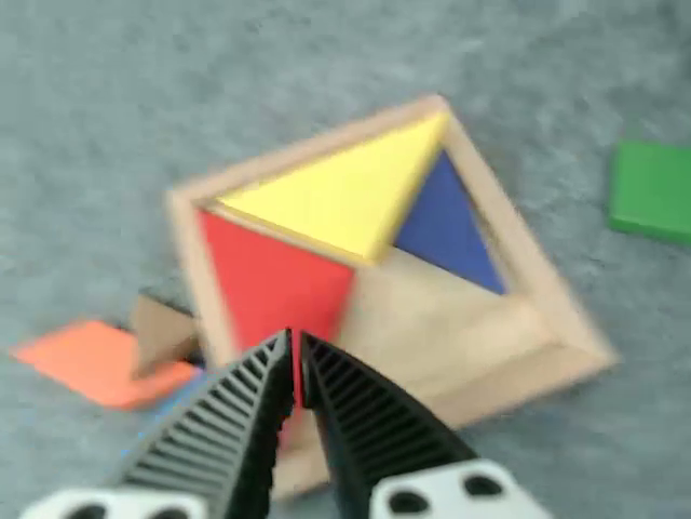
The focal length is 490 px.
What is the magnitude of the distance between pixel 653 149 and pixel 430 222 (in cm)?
8.1

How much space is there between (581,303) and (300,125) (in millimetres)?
131

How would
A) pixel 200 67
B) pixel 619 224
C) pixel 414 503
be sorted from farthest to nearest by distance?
pixel 200 67, pixel 619 224, pixel 414 503

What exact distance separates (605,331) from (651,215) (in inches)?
1.66

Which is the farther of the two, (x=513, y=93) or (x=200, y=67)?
(x=200, y=67)

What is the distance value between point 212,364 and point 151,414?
0.090ft

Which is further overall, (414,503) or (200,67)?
(200,67)

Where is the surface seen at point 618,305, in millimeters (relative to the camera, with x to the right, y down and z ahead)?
(91, 15, 162)

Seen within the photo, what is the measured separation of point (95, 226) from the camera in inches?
8.27

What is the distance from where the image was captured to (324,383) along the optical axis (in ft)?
0.34

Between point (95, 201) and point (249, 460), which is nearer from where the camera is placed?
point (249, 460)

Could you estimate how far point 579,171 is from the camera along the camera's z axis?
0.597ft

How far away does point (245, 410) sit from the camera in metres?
0.09

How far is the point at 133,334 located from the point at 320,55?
5.75 inches

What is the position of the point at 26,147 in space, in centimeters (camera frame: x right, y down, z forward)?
(-15.1, -5.4, 23.3)

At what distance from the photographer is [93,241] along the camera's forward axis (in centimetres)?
20.7

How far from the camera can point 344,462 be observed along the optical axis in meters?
0.08

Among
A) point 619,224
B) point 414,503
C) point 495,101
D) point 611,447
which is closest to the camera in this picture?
point 414,503

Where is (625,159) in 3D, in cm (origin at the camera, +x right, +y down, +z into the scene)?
(10.1, -3.6, 17.5)

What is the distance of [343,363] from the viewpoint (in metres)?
0.11

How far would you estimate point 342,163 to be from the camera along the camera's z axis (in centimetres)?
19.0

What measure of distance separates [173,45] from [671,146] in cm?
22.1

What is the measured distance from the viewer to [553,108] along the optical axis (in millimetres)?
194
